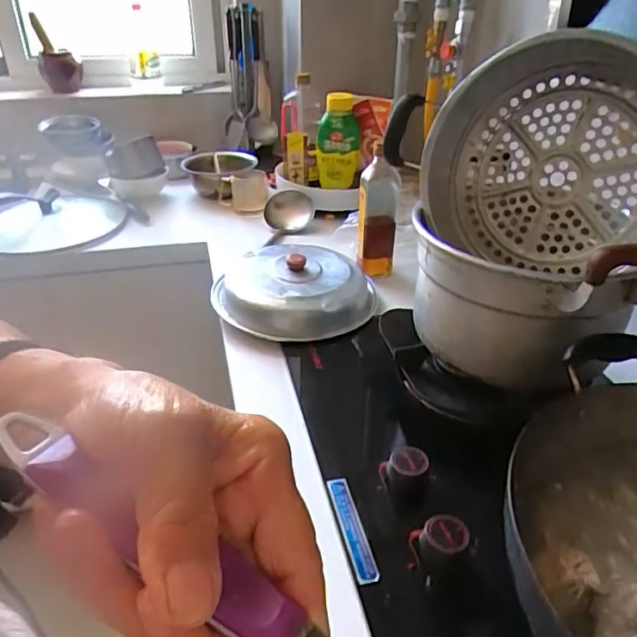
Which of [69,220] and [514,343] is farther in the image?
[69,220]

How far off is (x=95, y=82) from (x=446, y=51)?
3.447 feet

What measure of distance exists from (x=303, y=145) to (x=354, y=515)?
0.94 m

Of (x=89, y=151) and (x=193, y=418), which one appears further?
(x=89, y=151)

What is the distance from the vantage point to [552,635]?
1.031 ft

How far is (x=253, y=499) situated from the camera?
0.627 feet

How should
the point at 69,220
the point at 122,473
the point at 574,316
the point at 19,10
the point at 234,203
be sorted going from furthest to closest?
the point at 19,10 → the point at 234,203 → the point at 69,220 → the point at 574,316 → the point at 122,473

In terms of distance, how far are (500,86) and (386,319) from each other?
1.111 feet

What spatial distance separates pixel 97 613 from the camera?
0.584ft

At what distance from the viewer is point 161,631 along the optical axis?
163 mm

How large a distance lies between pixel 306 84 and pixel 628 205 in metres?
0.83

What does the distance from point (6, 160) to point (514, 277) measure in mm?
1451

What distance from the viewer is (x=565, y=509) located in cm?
42.5

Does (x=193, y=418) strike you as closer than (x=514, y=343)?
Yes

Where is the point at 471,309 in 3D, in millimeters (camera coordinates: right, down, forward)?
(167, -10, 586)

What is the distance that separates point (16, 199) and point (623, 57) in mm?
1120

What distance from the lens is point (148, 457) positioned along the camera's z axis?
0.593ft

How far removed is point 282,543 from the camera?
0.19 m

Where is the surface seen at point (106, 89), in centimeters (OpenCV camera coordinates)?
(-62.1, -66.8, 157.0)

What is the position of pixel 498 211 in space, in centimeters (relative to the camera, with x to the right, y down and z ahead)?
(23.7, -14.1, 70.6)

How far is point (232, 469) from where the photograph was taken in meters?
0.19

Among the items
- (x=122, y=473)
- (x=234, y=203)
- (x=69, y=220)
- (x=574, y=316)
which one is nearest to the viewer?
(x=122, y=473)

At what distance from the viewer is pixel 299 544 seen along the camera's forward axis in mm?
191
